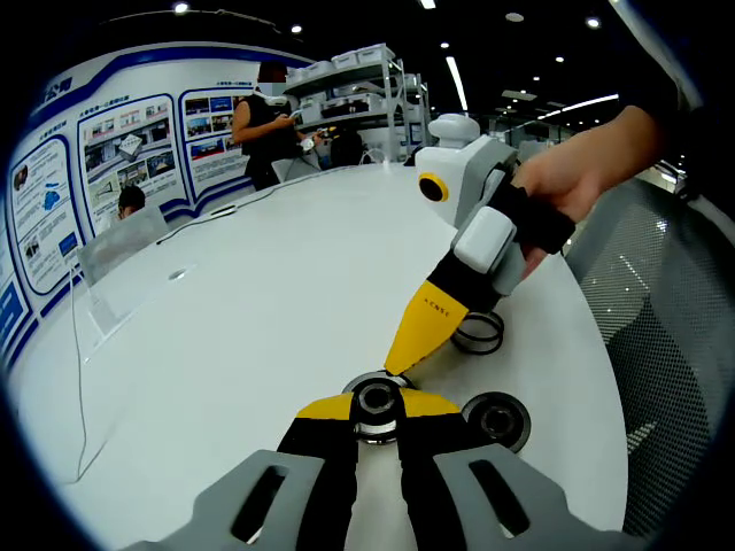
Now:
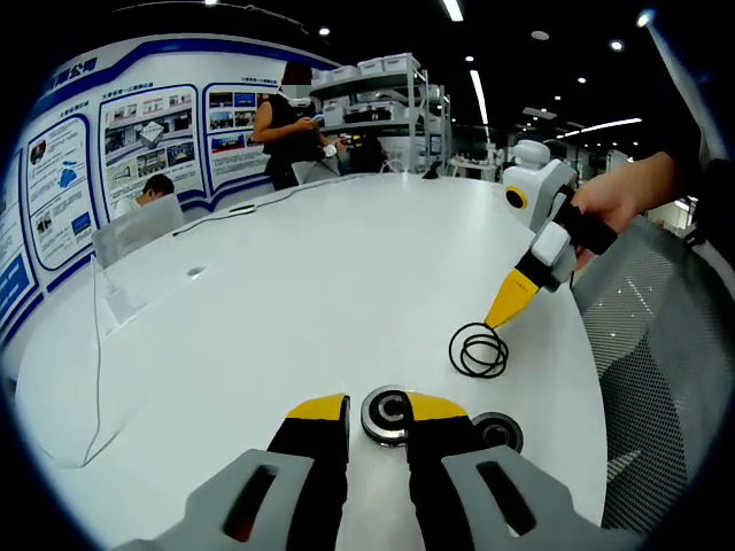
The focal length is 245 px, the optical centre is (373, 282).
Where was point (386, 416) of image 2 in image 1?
[368, 407]
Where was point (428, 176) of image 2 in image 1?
[409, 163]
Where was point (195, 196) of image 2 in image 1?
[179, 205]
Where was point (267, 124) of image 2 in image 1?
[245, 124]
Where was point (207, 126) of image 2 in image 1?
[185, 134]
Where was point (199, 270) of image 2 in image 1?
[181, 271]
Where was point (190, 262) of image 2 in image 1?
[173, 267]
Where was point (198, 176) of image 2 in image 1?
[179, 184]
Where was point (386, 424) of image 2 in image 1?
[369, 416]
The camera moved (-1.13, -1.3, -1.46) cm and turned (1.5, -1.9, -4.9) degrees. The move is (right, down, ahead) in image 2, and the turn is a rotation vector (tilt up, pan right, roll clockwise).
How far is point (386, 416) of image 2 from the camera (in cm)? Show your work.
Same point in image 1: (368, 407)
Lens distortion: too large to triangulate
Depth by eye ≈ 13.5 cm
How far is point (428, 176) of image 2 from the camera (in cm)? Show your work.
Same point in image 1: (409, 163)
Lens distortion: too large to triangulate
Depth by eye ≈ 129.1 cm
